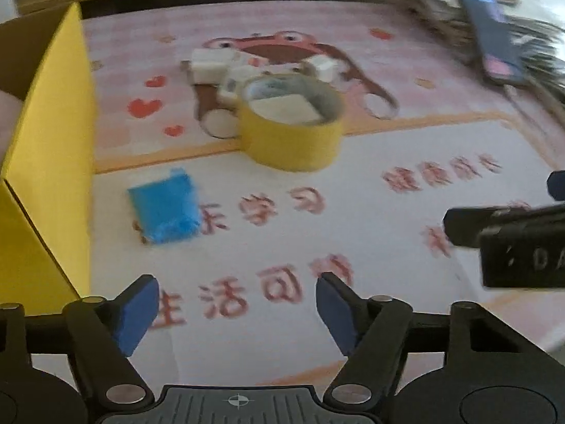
> In normalised coordinates running from -1 at the right edge to +1 at the left edge, is the blue packet at 166,206's horizontal coordinate negative or positive?
positive
> Moving from the blue packet at 166,206 to the yellow tape roll, does the horizontal pixel coordinate increase?
yes
